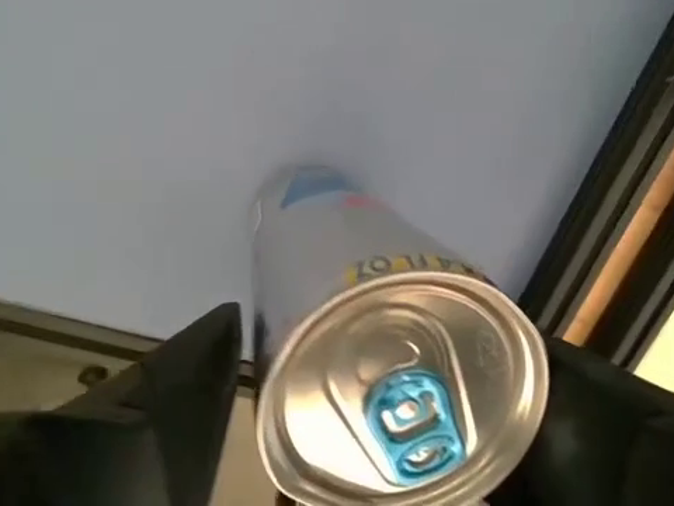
Operator: How much further away from here is the surface at (635, 100) than the surface at (61, 242) (mm)?
Robot: Estimated 36 mm.
Operator: What is the depth value of the silver-blue can at (399, 380) (mm)?
Robot: Looks like 83 mm.
Operator: Camera-to-surface at (21, 151) range (mm)?
Robot: Roughly 172 mm.
Operator: Estimate depth: the surface at (552, 72). Report lengths in mm.
Robot: The depth is 193 mm.
Operator: depth from camera for the surface at (66, 298)
Report lengths in mm.
Robot: 192 mm.
